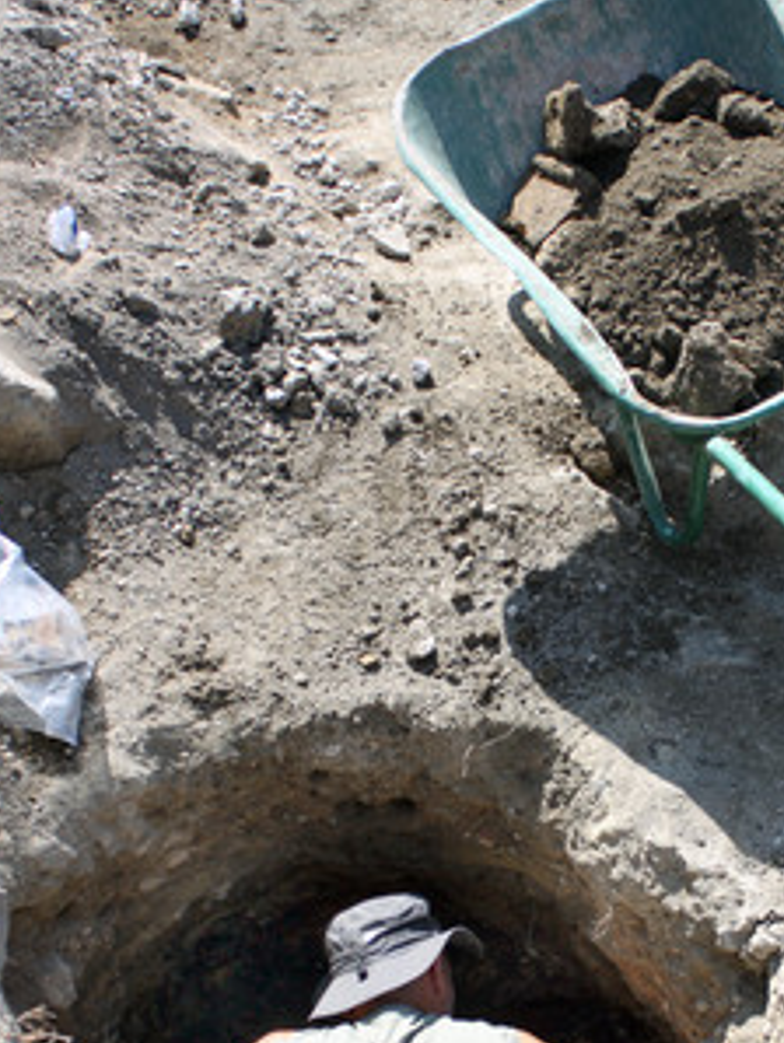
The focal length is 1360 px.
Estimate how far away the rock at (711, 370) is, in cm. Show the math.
Edge pixels: (711, 322), (711, 418)
True size ~ 23.7 cm
Apparent size = 418 - 322 = 96 px
Depth = focal length * true size / apparent size = 1360 * 23.7 / 96 = 335.8 cm
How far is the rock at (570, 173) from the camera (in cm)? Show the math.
Edge pixels: (533, 157), (599, 192)
True size ~ 21.0 cm
Apparent size = sqrt((599 - 533)**2 + (192 - 157)**2) = 75 px
Depth = focal length * true size / apparent size = 1360 * 21.0 / 75 = 380.8 cm
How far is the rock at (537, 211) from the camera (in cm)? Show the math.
Edge pixels: (575, 187), (522, 245)
True size ~ 22.1 cm
Apparent size = sqrt((575 - 522)**2 + (245 - 187)**2) = 79 px
Depth = focal length * true size / apparent size = 1360 * 22.1 / 79 = 380.5 cm
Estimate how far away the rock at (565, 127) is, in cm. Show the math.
Edge pixels: (568, 82), (568, 162)
True size ~ 22.5 cm
Apparent size = 162 - 82 = 80 px
Depth = focal length * true size / apparent size = 1360 * 22.5 / 80 = 382.5 cm
